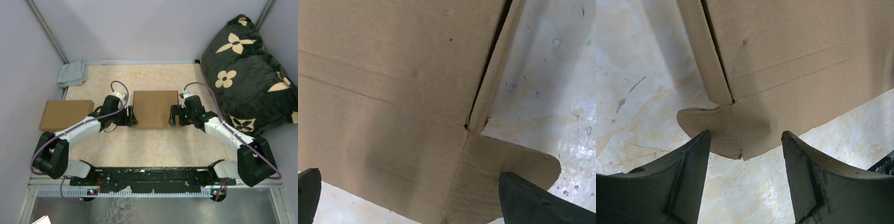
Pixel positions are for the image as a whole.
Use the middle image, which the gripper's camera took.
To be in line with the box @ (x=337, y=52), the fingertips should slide 36 mm left.
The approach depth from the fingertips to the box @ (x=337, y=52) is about 56 mm.
